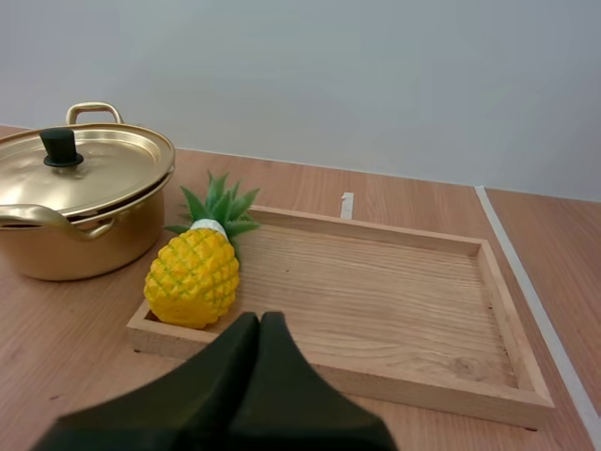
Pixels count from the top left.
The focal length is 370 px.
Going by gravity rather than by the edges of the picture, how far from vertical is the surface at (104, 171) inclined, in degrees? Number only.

83

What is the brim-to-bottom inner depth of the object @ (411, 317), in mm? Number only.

16

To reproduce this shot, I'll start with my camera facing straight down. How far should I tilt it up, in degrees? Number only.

54

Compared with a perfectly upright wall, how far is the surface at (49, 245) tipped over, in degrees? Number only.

17

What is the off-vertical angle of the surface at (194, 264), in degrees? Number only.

73

